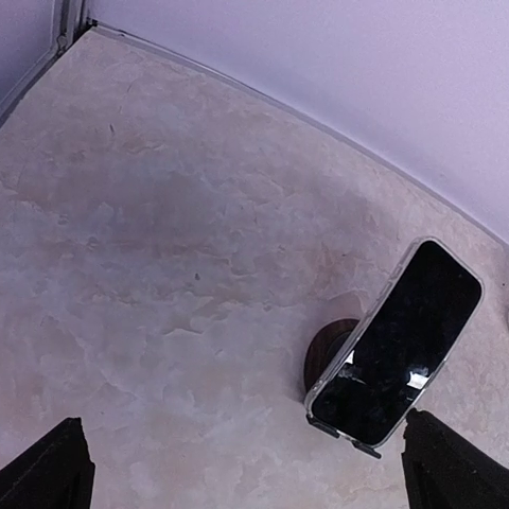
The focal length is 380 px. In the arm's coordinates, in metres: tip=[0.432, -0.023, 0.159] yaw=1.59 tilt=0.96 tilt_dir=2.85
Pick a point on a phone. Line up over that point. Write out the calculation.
Phone: pixel (397, 349)
Going straight down, the gripper lands at: (153, 428)
Gap right in the picture ~ 0.148 m
Gap up in the picture ~ 0.046 m
Picture right, in the arm's axes = (cos(yaw), sin(yaw)) = (cos(1.59), sin(1.59)) = (-0.019, 1.000)
Picture up, in the arm's axes = (-sin(yaw), cos(yaw)) = (-1.000, -0.019)
Move = gap right * picture right + gap up * picture up = 0.148 * (-0.019, 1.000) + 0.046 * (-1.000, -0.019) = (-0.049, 0.147) m
Target = tip + move = (0.432, -0.023) + (-0.049, 0.147) = (0.383, 0.124) m
Distance to move = sqrt((-0.049)**2 + 0.147**2) = 0.155 m
Lined up already (within 0.02 m)? 0.155 >= 0.02, so no
